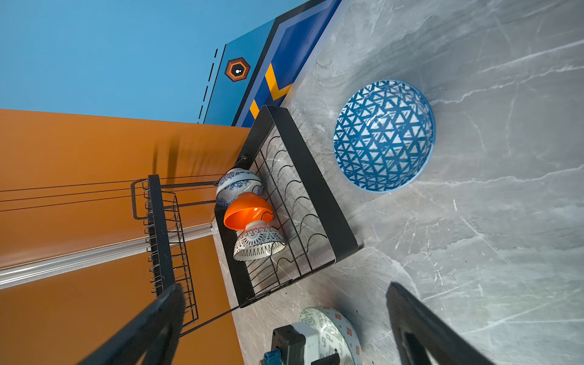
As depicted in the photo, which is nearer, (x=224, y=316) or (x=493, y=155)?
(x=493, y=155)

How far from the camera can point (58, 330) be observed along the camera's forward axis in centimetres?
60.4

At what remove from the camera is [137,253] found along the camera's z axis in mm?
787

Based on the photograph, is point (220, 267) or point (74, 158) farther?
point (220, 267)

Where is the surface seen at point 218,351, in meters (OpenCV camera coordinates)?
(-0.243, 0.598, 0.749)

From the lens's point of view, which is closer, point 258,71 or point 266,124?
point 258,71

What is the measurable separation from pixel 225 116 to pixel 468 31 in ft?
1.319

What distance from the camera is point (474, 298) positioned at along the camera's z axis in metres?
0.218

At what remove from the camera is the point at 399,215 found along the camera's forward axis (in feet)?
0.894

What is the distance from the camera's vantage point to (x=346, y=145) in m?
0.283

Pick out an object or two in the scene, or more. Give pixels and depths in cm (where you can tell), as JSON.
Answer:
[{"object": "plain orange bowl", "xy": [248, 210], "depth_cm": 47.9}, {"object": "blue-white floral bowl", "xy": [238, 186], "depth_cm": 46.0}, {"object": "white lattice bowl", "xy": [259, 245]}]

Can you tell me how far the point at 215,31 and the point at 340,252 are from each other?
0.356 meters

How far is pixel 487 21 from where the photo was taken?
19.5 cm

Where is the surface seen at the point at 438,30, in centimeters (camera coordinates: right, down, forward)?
(16.8, -15.1, 22.4)

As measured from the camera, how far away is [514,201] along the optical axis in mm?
190

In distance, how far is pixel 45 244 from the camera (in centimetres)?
58.0

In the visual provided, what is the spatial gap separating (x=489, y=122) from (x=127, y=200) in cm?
73.8

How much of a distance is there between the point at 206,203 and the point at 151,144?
34.6 centimetres
